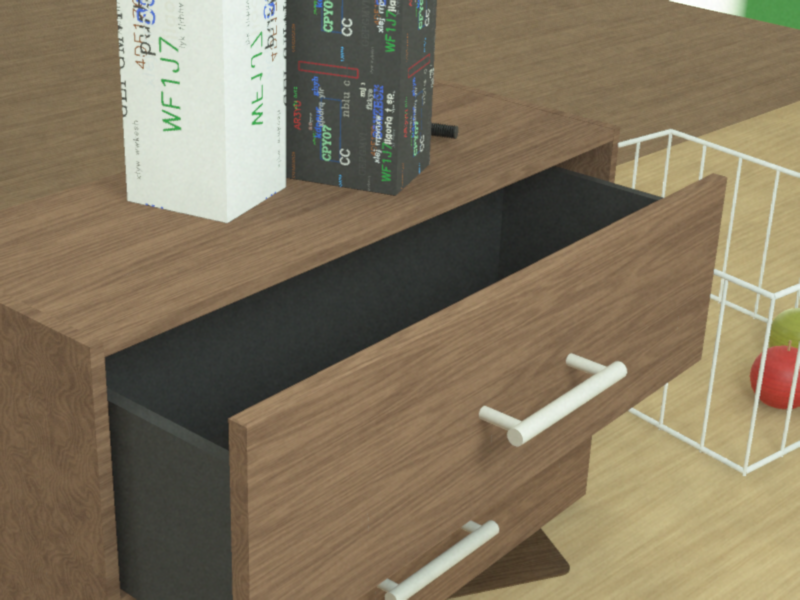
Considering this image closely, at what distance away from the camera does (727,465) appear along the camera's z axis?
1.200m

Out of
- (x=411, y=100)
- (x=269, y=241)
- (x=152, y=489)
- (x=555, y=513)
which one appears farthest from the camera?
(x=555, y=513)

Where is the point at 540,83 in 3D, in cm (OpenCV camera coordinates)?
(48.4, -74.5, 471.0)

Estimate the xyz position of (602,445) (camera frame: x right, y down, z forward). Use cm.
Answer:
(18.2, 13.1, 122.7)

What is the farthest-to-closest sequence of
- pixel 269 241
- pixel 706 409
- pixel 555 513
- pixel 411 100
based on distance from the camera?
pixel 706 409 > pixel 555 513 > pixel 411 100 > pixel 269 241

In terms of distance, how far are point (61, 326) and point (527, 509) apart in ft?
1.579

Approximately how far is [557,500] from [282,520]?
46.5 cm

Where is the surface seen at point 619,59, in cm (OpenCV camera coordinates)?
(80.7, -88.4, 502.8)

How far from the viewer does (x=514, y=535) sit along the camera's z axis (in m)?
1.055

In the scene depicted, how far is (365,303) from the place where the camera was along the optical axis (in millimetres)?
979

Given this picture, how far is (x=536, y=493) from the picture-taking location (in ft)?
3.486

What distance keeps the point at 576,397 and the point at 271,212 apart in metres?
0.216

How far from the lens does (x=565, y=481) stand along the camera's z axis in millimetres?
1096

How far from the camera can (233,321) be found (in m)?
0.875

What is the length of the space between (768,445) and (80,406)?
2.428 feet

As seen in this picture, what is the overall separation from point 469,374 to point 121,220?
0.230m

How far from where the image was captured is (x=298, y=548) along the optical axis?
689mm

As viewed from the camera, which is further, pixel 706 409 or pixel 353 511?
pixel 706 409

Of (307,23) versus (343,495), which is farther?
(307,23)

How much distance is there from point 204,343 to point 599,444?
487mm

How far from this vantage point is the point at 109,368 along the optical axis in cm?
80.2

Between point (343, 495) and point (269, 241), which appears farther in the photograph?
point (269, 241)

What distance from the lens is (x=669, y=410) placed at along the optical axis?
50.72 inches
